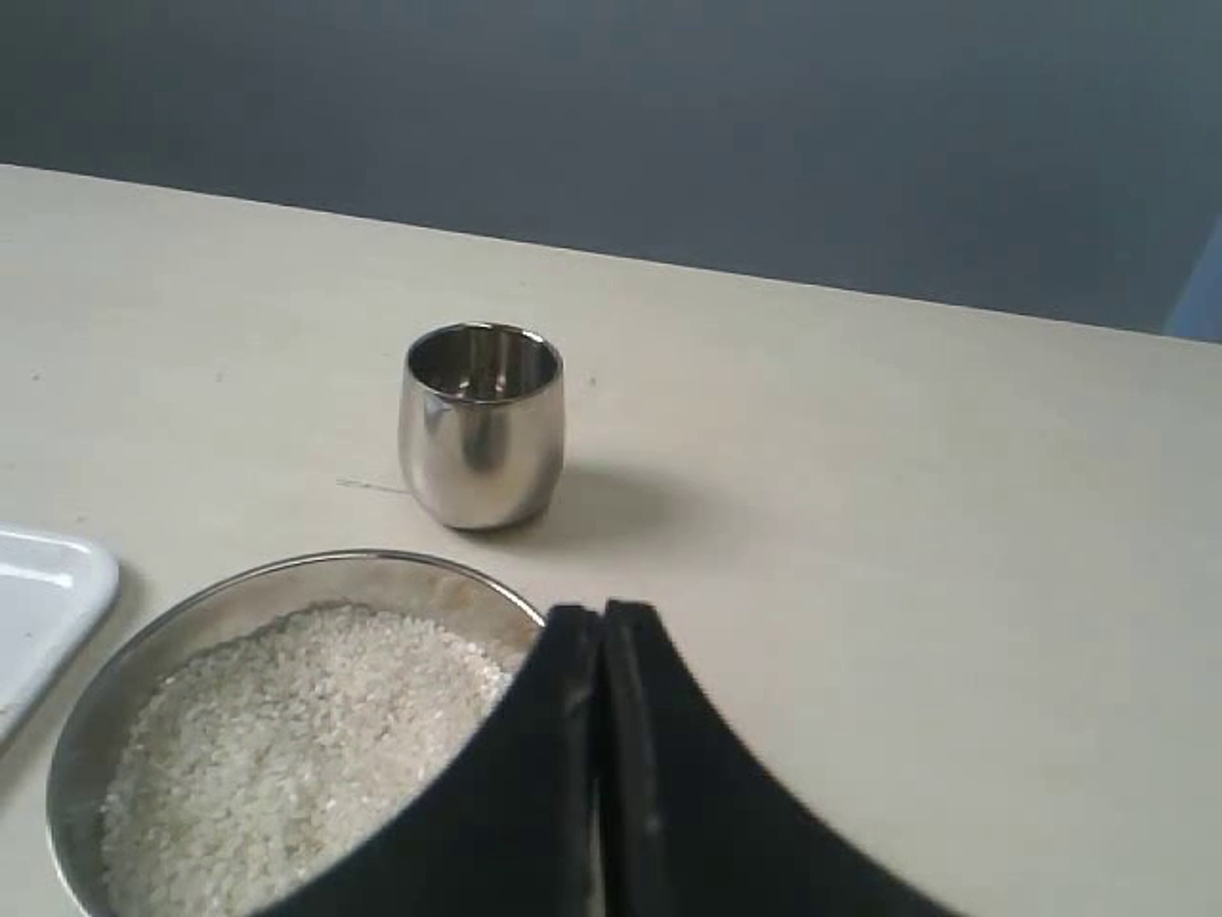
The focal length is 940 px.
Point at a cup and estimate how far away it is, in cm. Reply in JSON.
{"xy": [482, 426], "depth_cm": 37.8}
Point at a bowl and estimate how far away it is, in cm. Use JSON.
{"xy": [231, 598], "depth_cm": 29.6}
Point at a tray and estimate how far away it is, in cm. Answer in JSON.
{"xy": [39, 583], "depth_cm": 37.1}
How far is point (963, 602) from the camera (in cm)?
41.5
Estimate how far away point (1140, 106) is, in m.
0.758
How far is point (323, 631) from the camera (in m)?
0.310
